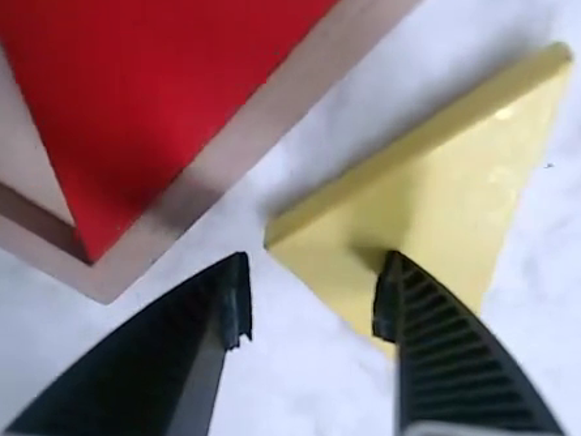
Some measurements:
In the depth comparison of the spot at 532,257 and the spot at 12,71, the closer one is the spot at 12,71.
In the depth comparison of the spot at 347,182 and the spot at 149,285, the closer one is the spot at 347,182.
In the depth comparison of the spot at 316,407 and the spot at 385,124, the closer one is the spot at 385,124.
